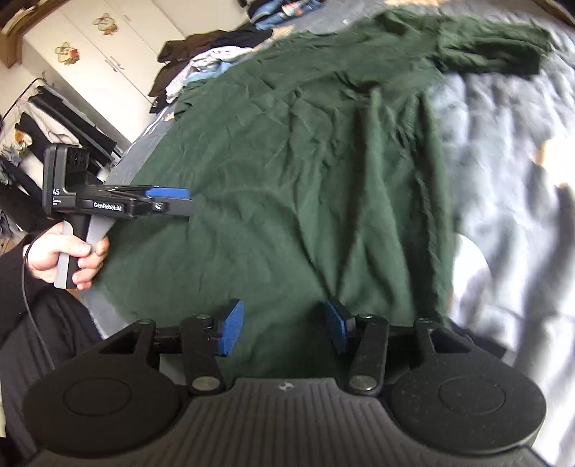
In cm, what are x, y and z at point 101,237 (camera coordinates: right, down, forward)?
(-22.4, -0.6, 27.2)

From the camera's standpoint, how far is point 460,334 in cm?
10.7

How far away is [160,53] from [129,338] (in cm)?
162.0

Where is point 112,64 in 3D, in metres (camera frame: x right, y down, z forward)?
(-1.383, -1.437, 1.451)

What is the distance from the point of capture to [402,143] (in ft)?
0.582

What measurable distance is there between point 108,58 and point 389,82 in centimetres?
234.6

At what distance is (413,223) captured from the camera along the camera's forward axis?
0.487ft

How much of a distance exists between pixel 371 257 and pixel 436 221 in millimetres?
46

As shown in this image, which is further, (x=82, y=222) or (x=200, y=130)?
(x=200, y=130)

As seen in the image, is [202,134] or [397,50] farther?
[202,134]

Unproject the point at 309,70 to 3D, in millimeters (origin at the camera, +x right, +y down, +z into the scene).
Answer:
(37, -257, 338)

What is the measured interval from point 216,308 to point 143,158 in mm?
539

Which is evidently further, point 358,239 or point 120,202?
point 120,202

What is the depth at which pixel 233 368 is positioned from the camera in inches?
6.01

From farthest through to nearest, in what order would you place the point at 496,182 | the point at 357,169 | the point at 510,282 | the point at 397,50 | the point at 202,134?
1. the point at 202,134
2. the point at 397,50
3. the point at 357,169
4. the point at 496,182
5. the point at 510,282

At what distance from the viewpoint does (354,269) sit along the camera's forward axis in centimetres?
15.0

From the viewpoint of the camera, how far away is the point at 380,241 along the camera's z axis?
15.0 cm

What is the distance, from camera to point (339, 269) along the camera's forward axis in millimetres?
156

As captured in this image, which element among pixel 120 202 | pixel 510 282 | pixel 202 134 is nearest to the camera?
pixel 510 282

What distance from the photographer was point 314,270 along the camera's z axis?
0.163 meters

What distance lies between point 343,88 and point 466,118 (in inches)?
5.70

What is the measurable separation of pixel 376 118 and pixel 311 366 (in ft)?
0.617

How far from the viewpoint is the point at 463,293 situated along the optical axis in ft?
0.377
